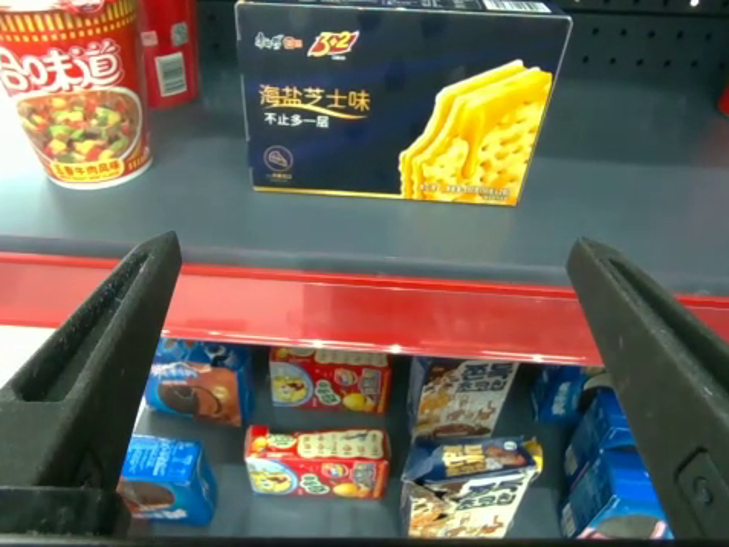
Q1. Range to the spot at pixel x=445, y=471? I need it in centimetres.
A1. around 42.3 cm

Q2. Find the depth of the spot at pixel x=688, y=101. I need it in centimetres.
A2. around 42.4 cm

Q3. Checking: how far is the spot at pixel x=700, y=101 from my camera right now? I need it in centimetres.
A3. around 42.5 cm

